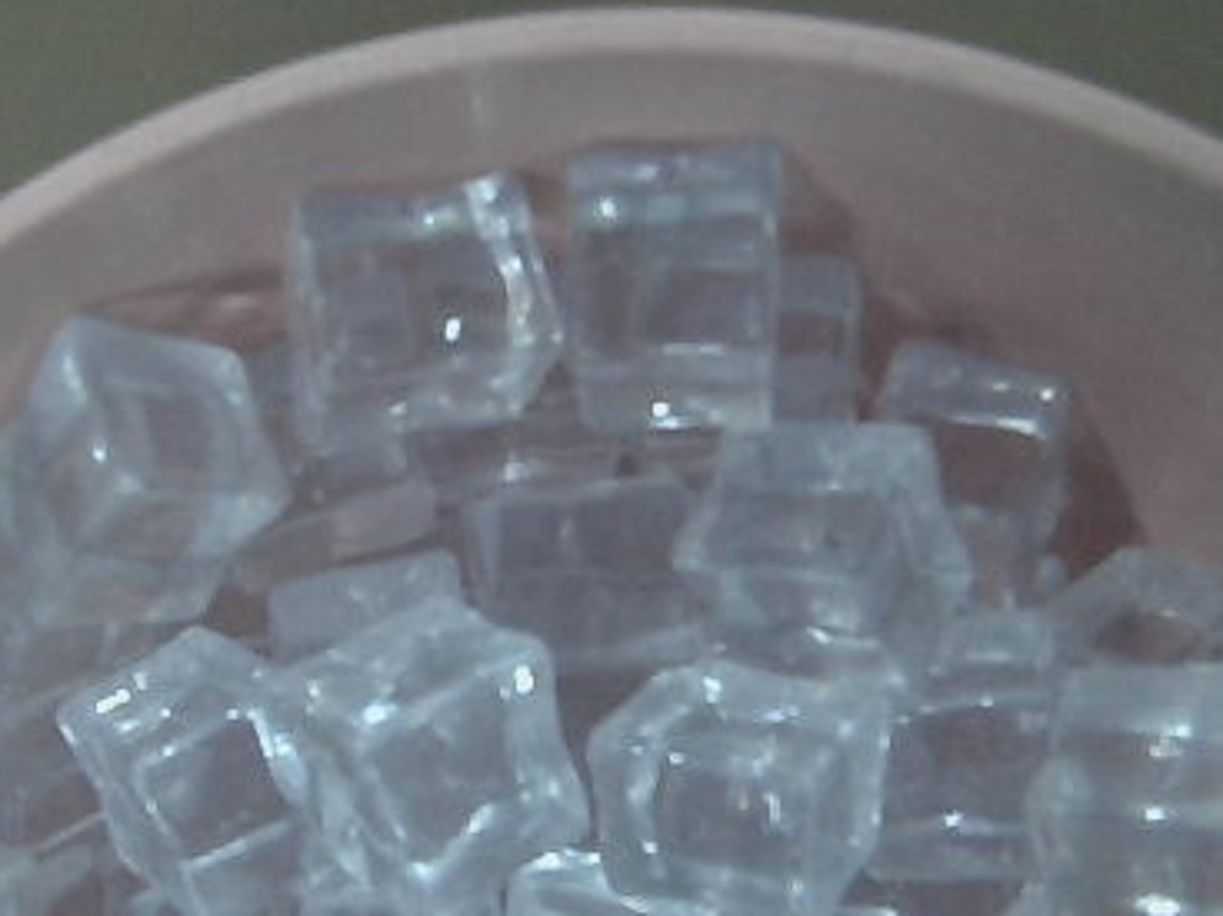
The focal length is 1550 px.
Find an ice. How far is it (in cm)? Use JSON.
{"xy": [738, 774], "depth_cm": 15.6}
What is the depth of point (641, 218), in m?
0.144
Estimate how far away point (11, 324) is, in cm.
13.9
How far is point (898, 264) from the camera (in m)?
0.156
